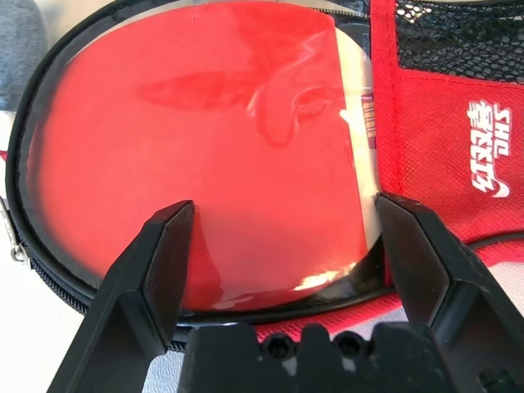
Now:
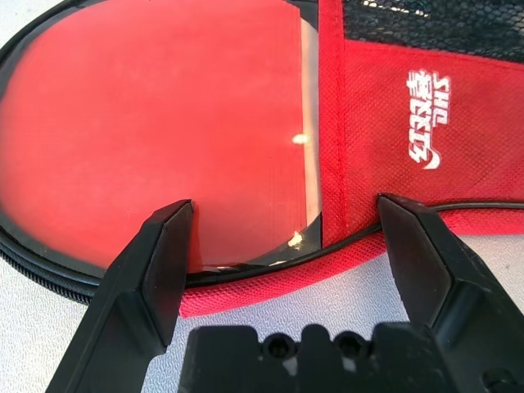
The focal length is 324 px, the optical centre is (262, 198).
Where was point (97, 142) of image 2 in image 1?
[148, 169]
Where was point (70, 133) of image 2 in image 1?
[122, 160]
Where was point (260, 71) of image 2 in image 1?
[308, 95]
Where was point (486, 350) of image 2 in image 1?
on the gripper
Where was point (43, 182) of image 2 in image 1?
[97, 209]
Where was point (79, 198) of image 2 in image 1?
[132, 225]
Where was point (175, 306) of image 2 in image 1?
on the gripper
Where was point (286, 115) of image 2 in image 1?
[335, 141]
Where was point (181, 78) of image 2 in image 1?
[228, 103]
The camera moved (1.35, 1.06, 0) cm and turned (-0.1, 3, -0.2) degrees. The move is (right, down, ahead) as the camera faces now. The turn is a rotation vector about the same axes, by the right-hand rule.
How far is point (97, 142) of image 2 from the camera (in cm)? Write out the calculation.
Match in image 1: (148, 169)
Lens distortion: small
With the camera's turn undone = (148, 169) rotated by (0.1, -3, 0.2) degrees = (129, 167)
Shift in x = 129 - 97 = 32 px
Pixels from centre = 129 - 262 = -133 px
Depth = (focal length * move right - pixels from centre * move ahead) / shift = (324 * 1.35 - (-133) * 0) / 32 = (437.4 - 0) / 32 = 437.4 / 32 = 13.7 cm
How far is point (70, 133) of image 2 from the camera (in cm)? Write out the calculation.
Match in image 1: (122, 160)
Lens distortion: small
With the camera's turn undone = (122, 160) rotated by (0.1, -3, 0.2) degrees = (101, 158)
Shift in x = 101 - 70 = 31 px
Pixels from centre = 101 - 262 = -161 px
Depth = (focal length * move right - pixels from centre * move ahead) / shift = (324 * 1.35 - (-161) * 0) / 31 = (437.4 - 0) / 31 = 437.4 / 31 = 14.1 cm
